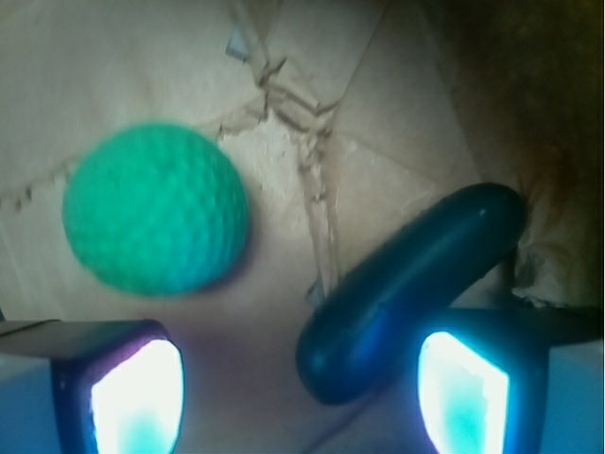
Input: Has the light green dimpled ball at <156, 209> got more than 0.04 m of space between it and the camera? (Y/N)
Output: Y
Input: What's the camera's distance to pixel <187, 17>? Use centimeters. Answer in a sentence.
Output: Pixel <187, 17> has a depth from the camera of 9.0 cm.
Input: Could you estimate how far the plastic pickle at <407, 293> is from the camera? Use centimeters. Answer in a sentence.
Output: Looking through the camera, the plastic pickle at <407, 293> is about 7.1 cm away.
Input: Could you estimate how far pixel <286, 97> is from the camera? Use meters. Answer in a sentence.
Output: The camera is separated from pixel <286, 97> by 0.092 m.
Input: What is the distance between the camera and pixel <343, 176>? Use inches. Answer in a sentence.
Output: The estimated depth of pixel <343, 176> from the camera is 3.6 in.
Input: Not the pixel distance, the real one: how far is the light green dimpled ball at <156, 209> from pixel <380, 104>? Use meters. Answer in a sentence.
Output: The light green dimpled ball at <156, 209> and pixel <380, 104> sit about 0.070 m from each other.
